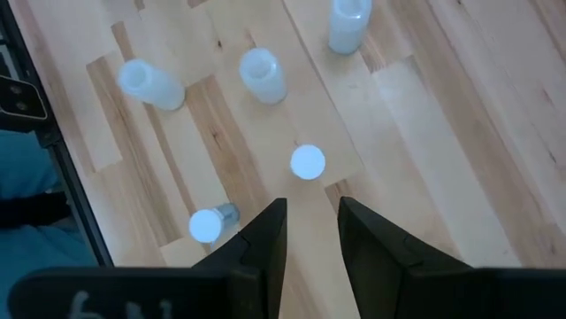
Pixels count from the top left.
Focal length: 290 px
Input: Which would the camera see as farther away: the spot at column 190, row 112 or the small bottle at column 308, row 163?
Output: The spot at column 190, row 112
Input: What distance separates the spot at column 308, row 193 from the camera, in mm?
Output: About 280 mm
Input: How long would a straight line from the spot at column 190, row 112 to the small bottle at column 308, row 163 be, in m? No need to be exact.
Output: About 0.15 m
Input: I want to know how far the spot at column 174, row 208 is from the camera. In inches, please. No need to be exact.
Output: About 12 in
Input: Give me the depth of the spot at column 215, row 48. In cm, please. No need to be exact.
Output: About 30 cm
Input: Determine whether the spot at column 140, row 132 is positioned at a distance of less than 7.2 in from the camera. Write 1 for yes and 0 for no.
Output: 0
